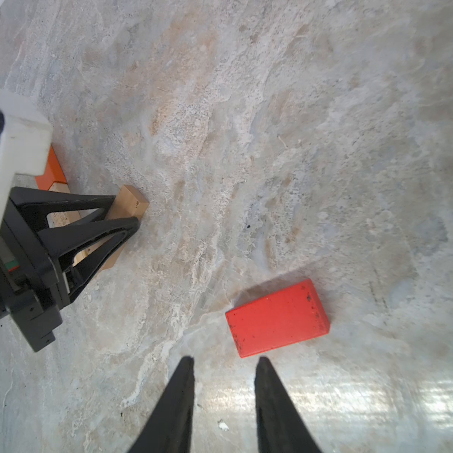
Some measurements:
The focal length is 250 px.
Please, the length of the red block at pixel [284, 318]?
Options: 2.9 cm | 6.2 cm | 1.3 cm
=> 6.2 cm
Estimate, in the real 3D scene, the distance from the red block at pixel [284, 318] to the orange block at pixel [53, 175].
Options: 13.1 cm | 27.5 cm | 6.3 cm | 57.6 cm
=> 27.5 cm
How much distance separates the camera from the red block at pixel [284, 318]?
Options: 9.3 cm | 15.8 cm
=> 15.8 cm
